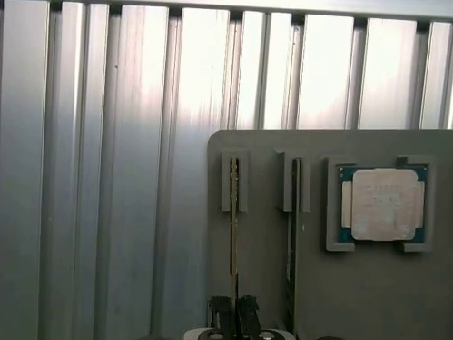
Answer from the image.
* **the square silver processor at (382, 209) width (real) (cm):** 4.9
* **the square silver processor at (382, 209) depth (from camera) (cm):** 21.5
